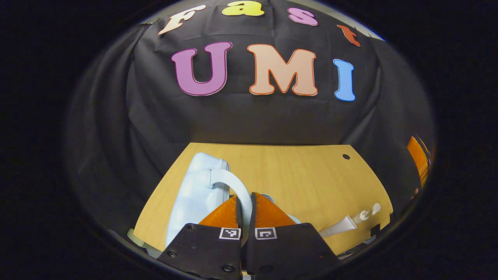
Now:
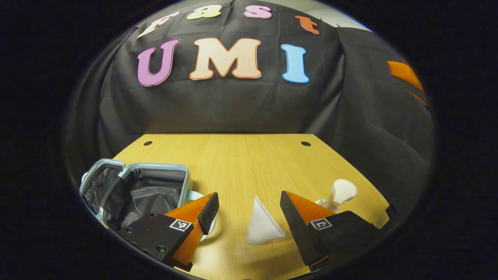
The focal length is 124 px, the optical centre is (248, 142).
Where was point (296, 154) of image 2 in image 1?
[340, 168]
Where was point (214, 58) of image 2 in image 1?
[274, 70]
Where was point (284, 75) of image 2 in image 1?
[336, 93]
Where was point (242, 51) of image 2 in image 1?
[301, 65]
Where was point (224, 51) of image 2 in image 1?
[283, 63]
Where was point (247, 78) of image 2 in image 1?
[305, 95]
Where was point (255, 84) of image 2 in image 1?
[311, 101]
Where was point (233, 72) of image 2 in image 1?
[293, 89]
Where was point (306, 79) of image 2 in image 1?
[353, 97]
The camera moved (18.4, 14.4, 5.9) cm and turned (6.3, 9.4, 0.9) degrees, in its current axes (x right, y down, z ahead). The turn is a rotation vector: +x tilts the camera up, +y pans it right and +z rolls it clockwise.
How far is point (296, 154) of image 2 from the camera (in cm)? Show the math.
In image 1: (340, 168)
Lens distortion: too large to triangulate
Estimated depth: about 47.4 cm
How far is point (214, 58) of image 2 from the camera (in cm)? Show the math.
In image 1: (274, 70)
Lens distortion: too large to triangulate
Estimated depth: about 43.8 cm
